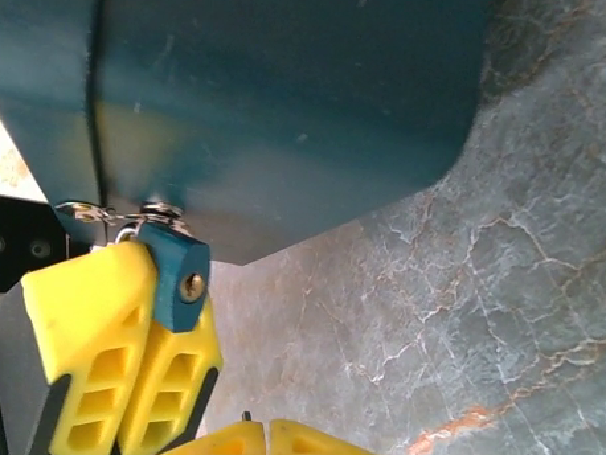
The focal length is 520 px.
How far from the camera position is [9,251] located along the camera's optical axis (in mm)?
195

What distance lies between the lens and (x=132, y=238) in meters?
0.143

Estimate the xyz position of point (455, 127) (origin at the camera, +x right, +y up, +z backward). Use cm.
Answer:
(2.4, 1.5, -8.2)

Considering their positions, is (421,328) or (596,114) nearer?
(596,114)

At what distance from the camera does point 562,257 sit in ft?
0.370

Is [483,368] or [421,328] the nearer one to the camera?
[483,368]

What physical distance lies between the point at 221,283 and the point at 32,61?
1.314 ft

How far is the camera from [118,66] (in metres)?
0.072

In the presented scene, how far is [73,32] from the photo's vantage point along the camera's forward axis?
0.229ft

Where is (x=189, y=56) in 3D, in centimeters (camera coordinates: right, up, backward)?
(-1.6, 2.4, -7.2)

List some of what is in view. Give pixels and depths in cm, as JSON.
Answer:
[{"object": "padlock", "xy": [180, 285], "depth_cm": 13.1}]

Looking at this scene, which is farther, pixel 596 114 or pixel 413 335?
pixel 413 335

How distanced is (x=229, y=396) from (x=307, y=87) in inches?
17.74

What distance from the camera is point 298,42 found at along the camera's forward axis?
74 millimetres

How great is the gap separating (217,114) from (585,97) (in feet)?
0.244

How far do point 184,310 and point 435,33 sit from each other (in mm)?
90

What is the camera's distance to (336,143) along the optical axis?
0.080m

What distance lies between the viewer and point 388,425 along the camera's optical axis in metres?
0.192
